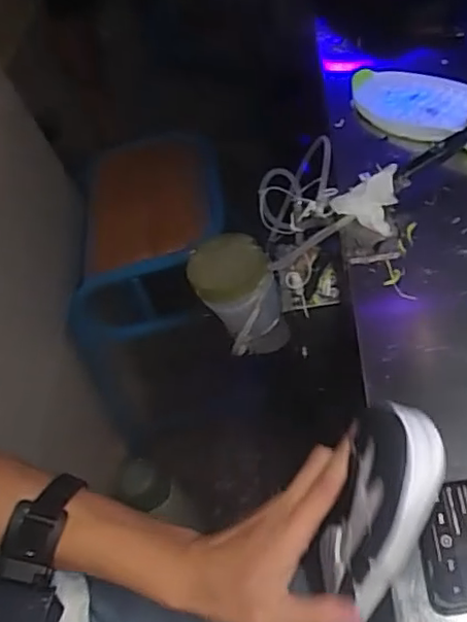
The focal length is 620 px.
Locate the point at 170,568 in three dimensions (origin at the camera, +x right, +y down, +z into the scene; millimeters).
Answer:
(-39, 173, 454)

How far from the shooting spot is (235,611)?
0.424 metres

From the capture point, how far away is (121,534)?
466 mm

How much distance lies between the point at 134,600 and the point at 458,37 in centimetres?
69.6

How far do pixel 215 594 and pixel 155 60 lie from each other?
171.8cm

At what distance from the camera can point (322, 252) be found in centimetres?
61.2

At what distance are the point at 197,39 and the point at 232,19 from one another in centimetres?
31.8

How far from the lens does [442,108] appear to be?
2.043 feet

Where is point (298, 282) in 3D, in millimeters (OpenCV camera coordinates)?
(65, -30, 594)

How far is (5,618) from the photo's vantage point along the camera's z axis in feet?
1.521

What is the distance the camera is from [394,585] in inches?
15.44

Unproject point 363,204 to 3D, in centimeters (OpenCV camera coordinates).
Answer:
(12.1, -10.0, 55.3)

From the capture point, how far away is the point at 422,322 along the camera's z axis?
488 millimetres

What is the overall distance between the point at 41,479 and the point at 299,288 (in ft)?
0.887

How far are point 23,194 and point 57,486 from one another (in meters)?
0.629

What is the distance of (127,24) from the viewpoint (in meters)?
1.780

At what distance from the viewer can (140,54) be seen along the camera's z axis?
1.852 metres

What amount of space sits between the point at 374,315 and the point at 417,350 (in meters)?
0.048
